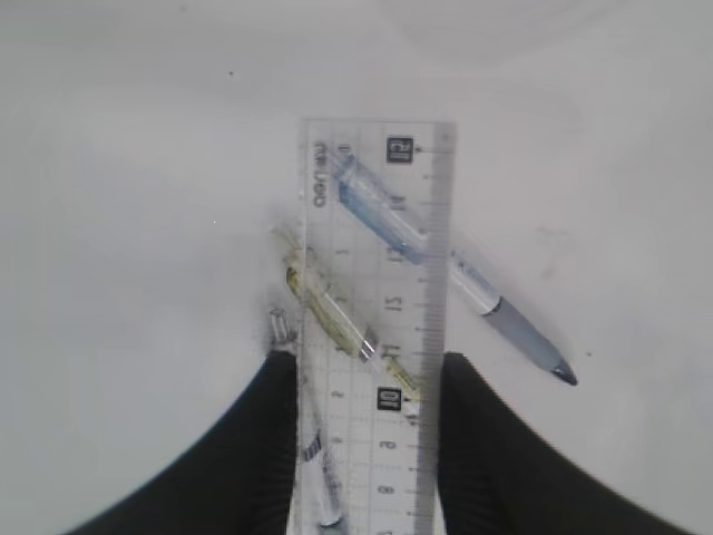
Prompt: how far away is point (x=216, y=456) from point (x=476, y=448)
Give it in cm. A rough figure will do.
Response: 4 cm

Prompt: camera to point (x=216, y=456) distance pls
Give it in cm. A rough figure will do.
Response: 8 cm

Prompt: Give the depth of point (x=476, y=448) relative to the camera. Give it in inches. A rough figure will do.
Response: 3 in

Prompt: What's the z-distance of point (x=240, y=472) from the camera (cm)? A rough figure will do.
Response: 8 cm

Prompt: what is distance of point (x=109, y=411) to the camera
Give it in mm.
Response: 214 mm

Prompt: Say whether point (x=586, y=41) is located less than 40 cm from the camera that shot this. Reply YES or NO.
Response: YES

